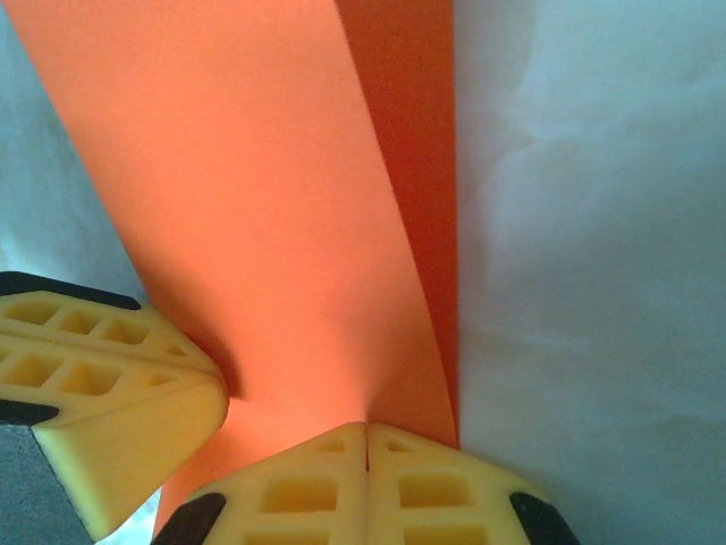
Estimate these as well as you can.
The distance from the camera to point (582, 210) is 5.8 centimeters.
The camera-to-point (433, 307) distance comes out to 7.3 centimeters.
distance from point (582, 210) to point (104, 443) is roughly 9.9 centimeters
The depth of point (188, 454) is 10.9 centimeters.
